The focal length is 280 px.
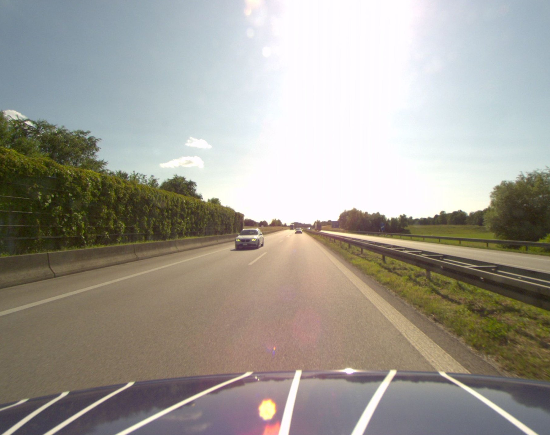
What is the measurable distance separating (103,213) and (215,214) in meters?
19.2

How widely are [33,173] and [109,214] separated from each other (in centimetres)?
498

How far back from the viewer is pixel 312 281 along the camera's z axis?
8.46 metres

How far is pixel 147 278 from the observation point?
33.1ft

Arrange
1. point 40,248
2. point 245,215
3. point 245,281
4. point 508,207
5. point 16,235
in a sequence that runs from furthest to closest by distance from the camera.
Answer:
point 245,215 > point 508,207 > point 40,248 > point 16,235 > point 245,281

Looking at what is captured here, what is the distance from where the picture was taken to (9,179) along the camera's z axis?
432 inches

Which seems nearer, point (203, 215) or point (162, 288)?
point (162, 288)

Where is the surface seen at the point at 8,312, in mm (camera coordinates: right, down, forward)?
(-5722, 2079, 6492)

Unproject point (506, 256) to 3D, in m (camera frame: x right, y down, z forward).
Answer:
(13.93, 2.33, 15.48)

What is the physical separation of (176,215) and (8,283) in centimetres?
1530

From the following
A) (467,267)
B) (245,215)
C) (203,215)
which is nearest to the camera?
(467,267)

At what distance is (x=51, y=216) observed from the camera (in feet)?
40.7

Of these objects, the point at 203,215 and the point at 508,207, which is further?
the point at 508,207

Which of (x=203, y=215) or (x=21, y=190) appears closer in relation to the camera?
(x=21, y=190)

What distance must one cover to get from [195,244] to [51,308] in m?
17.0

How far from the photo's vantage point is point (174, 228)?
23.8 m

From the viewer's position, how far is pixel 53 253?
12712 mm

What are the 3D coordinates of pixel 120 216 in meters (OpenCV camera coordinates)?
(-8.87, 0.03, 17.07)

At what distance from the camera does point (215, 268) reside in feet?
39.5

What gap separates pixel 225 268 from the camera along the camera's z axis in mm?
11912

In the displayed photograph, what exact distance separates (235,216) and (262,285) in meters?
36.5

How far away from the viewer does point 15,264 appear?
362 inches

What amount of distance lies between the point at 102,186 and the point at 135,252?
149 inches
